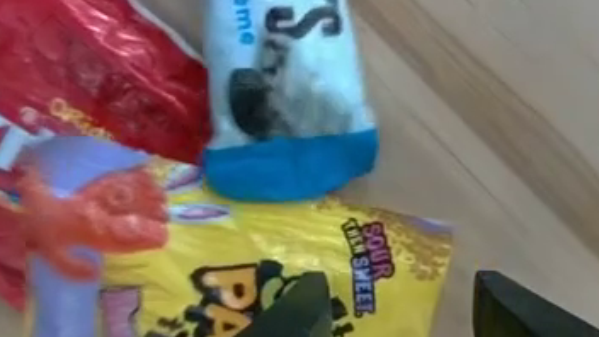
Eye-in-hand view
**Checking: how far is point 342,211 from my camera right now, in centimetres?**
Around 10.7 centimetres

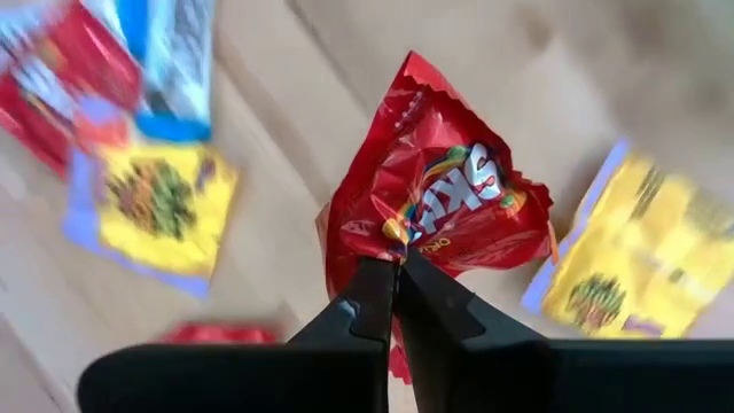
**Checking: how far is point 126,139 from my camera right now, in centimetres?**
Around 17.3 centimetres

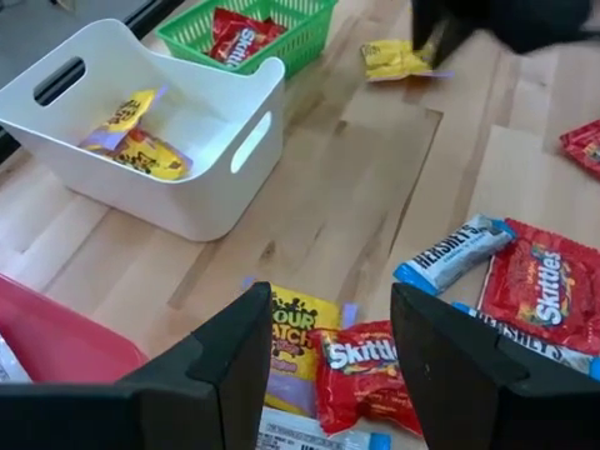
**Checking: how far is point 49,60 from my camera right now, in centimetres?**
Around 32.7 centimetres

